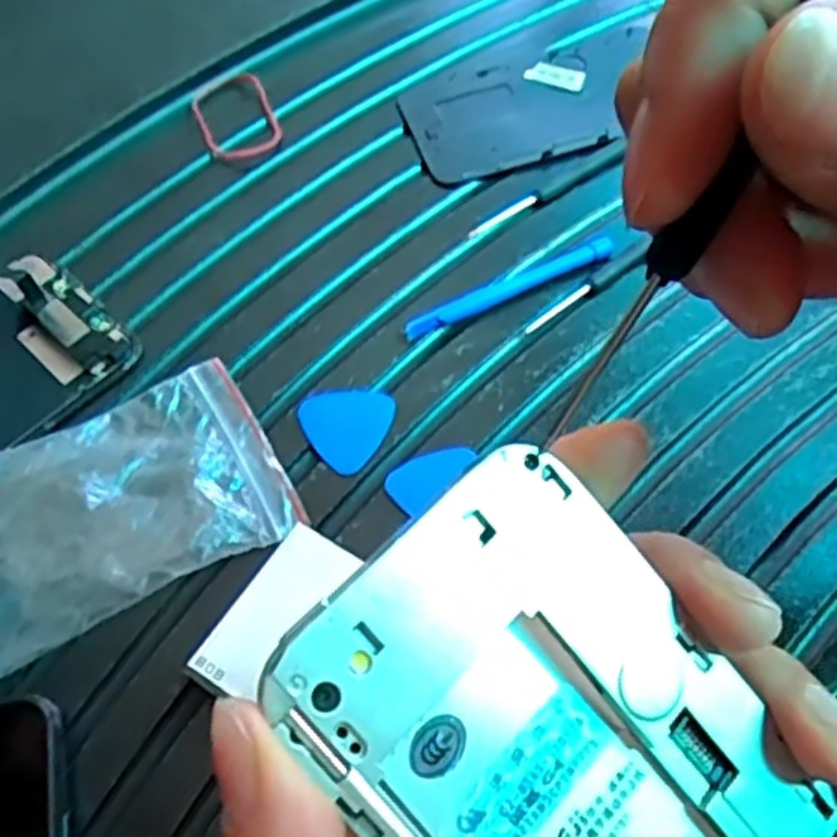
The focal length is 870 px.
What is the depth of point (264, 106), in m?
0.36
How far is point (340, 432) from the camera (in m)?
0.28
